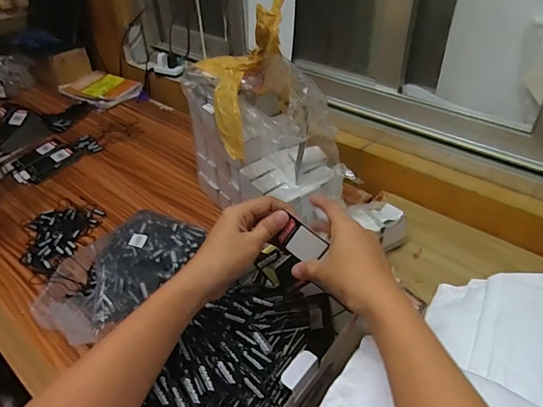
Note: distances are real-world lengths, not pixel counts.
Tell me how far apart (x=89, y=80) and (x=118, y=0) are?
25.2 cm

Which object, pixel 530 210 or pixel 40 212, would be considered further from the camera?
pixel 40 212

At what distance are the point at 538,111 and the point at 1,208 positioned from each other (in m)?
0.960

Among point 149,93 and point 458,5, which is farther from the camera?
point 149,93

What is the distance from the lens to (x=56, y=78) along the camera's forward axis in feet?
4.040

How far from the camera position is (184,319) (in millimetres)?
343

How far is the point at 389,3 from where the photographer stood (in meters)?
0.738

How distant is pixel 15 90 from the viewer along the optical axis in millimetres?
1207

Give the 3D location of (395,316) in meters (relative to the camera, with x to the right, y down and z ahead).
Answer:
(0.083, 0.076, 0.283)

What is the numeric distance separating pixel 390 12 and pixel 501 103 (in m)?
0.250

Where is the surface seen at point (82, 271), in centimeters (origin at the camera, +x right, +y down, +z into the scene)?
(-29.0, 10.5, 64.5)

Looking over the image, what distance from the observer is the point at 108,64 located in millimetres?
1254

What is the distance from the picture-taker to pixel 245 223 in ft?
1.247

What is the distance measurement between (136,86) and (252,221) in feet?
3.166

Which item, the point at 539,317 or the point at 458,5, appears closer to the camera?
the point at 539,317

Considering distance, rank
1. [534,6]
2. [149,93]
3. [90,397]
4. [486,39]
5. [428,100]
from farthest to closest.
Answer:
[149,93], [428,100], [486,39], [534,6], [90,397]

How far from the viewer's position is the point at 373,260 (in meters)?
0.322

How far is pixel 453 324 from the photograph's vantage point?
1.220 ft

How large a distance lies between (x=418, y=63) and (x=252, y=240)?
1.922ft

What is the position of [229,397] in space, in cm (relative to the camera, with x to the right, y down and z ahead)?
(-3.6, 16.9, 36.9)

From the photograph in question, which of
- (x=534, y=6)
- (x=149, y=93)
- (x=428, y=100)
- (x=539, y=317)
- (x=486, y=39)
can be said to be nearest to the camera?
(x=539, y=317)

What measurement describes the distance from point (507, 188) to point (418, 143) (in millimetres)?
168

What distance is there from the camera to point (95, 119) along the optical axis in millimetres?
1088
